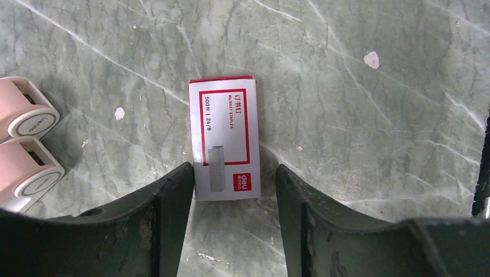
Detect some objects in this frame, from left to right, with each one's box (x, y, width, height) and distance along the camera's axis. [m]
- pink white tape dispenser: [0, 136, 65, 77]; 0.134 m
- pink white tape dispenser: [0, 77, 60, 64]; 0.134 m
- white red staple box: [188, 76, 73, 125]; 0.142 m

